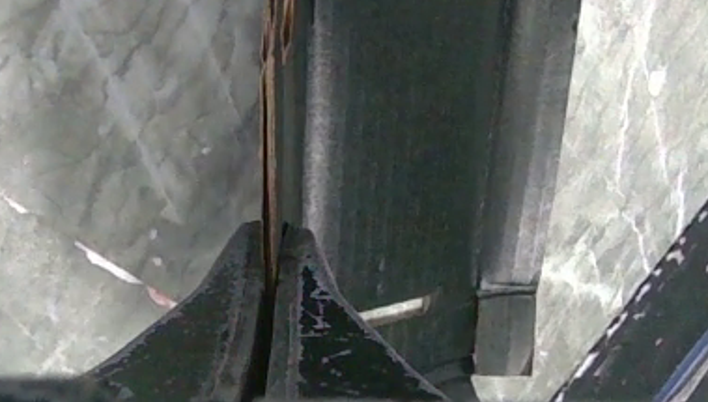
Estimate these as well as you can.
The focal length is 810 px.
How much distance separates the camera from the spot at column 410, row 283? In cm, please.
28 centimeters
Let me know the depth of the spot at column 363, row 70. In cm, please.
24 centimeters
Depth to the spot at column 537, row 380, please. In cm, please.
35 centimeters
What's the straight distance from the spot at column 583, row 247 over to the spot at column 537, row 380? In cm, please.
6 centimeters
For this photo, is the spot at column 139, row 131 or the spot at column 583, row 247 closer to the camera?
the spot at column 139, row 131
How far is the spot at column 576, row 0 from where the picture was taken? In cm, please.
27 centimeters
